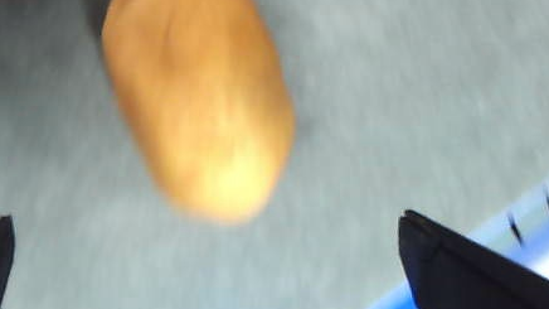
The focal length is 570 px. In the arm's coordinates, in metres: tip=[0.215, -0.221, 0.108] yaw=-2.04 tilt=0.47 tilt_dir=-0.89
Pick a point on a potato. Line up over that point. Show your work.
Potato: pixel (197, 85)
Spot straight below the gripper: (160, 201)
Error right in the image ≈ 0.006 m
Error up in the image ≈ 0.040 m
Image right, in the arm's axes = (cos(yaw), sin(yaw)) = (cos(-2.04), sin(-2.04)) = (-0.452, -0.892)
Image up, in the arm's axes = (-sin(yaw), cos(yaw)) = (0.892, -0.452)
Move = error right * image right + error up * image up = 0.006 * (-0.452, -0.892) + 0.040 * (0.892, -0.452) = (0.033, -0.023) m
Goal = tip + move = (0.215, -0.221) + (0.033, -0.023) = (0.248, -0.244) m
Length of the move = sqrt(0.033^2 + (-0.023)^2) = 0.040 m
Lined up before the move (within 0.02 m)? 0.040 >= 0.02, so no
